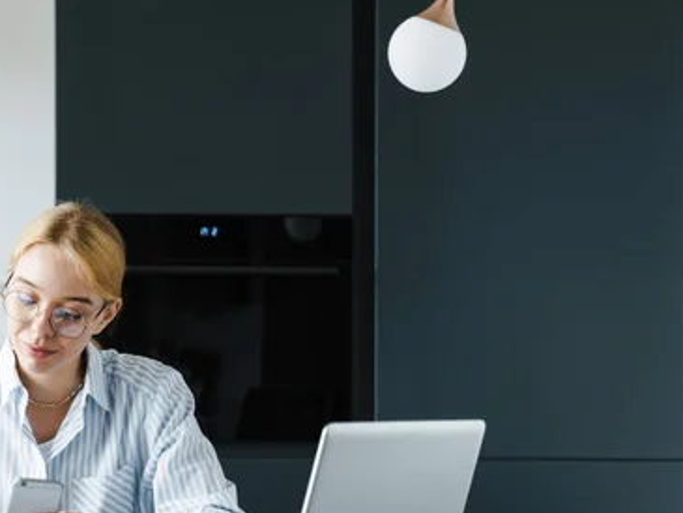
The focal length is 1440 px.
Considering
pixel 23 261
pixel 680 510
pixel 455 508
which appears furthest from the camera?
pixel 680 510

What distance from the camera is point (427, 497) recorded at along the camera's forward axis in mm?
1748

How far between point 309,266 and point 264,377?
306 mm

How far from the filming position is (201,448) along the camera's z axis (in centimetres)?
226

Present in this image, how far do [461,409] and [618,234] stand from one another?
595 millimetres

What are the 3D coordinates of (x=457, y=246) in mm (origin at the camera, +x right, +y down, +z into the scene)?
(292, -26, 3636)

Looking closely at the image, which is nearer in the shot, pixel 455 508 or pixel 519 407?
pixel 455 508

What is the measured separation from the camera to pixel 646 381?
3638 millimetres

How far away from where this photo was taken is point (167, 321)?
364 centimetres

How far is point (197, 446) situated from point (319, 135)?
1525 millimetres

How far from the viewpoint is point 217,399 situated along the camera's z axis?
3646mm

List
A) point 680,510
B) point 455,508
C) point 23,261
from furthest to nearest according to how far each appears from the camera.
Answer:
point 680,510, point 23,261, point 455,508

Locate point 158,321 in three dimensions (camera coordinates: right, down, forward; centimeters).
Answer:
(-46, 16, 364)

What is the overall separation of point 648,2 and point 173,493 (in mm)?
2075

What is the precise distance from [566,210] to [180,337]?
103 cm

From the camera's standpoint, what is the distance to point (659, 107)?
3679 mm

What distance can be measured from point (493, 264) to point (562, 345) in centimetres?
27

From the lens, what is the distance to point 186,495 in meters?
2.20

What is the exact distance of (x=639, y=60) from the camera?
3679 millimetres

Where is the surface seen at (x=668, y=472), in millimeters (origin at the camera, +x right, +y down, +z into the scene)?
(823, 543, 3623)

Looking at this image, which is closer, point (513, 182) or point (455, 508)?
point (455, 508)

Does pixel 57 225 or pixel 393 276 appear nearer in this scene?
pixel 57 225

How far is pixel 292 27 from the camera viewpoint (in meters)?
3.65
